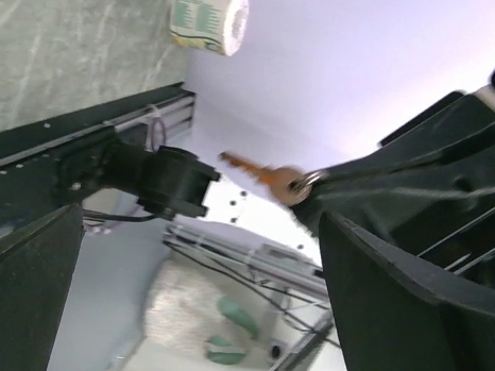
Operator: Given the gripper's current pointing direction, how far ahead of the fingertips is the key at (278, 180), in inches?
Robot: 0.3
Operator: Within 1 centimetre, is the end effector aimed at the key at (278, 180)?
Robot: No
